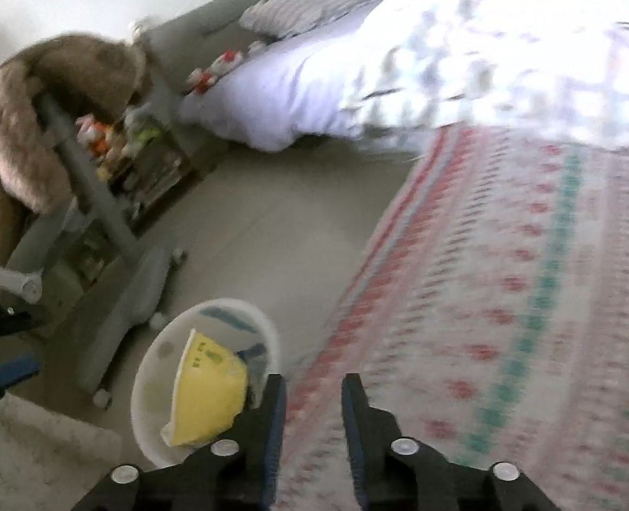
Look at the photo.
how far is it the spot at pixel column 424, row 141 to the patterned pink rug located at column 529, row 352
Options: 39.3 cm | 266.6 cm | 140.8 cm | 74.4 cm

39.3 cm

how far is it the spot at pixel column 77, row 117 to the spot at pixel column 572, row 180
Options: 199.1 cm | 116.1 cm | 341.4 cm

116.1 cm

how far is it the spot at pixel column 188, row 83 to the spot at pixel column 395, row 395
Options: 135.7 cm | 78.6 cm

135.7 cm

